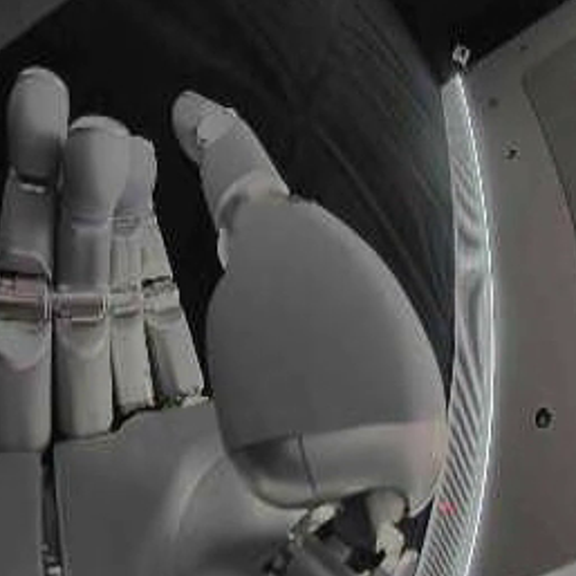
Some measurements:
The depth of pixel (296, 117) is 1.08 m.
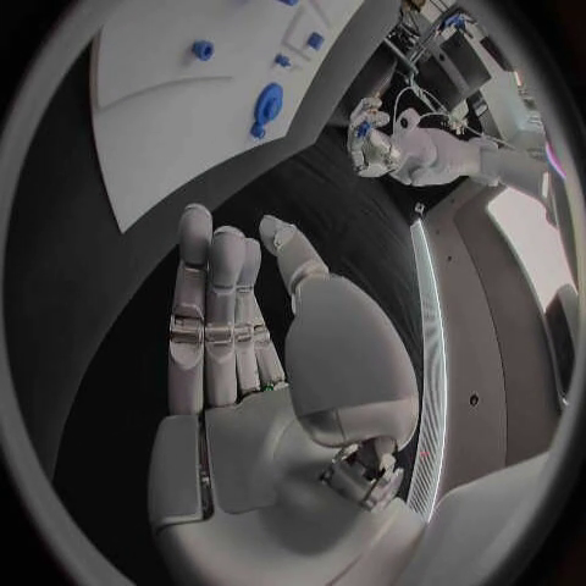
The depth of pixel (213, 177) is 0.23 m.
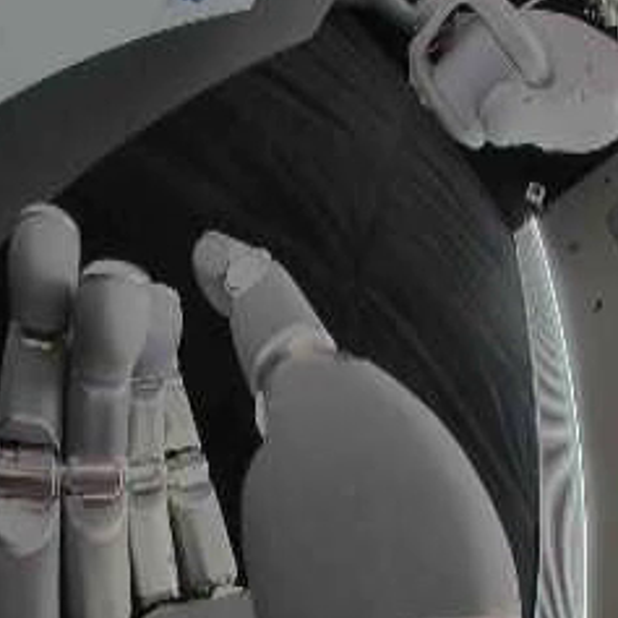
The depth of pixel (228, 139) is 1.08 m.
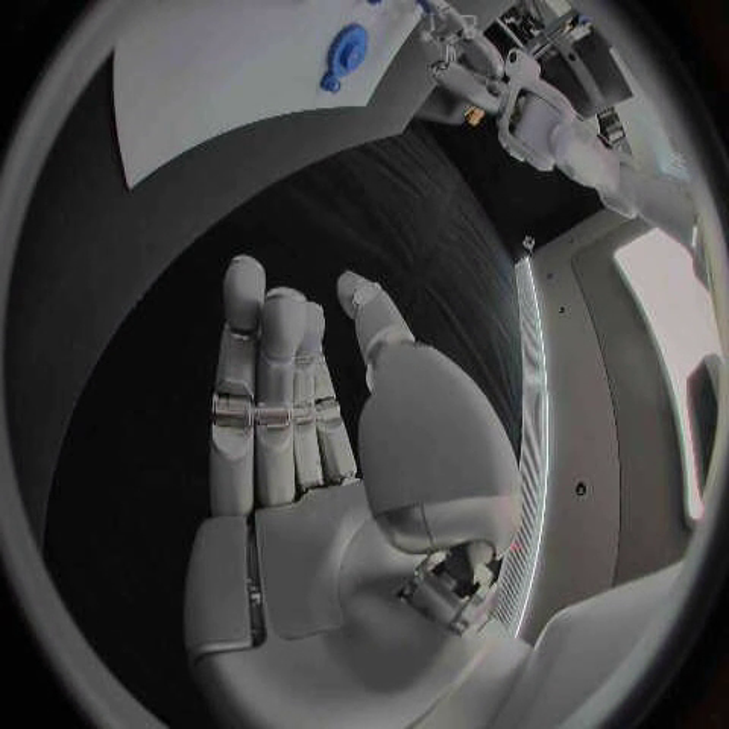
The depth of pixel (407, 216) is 1.16 m.
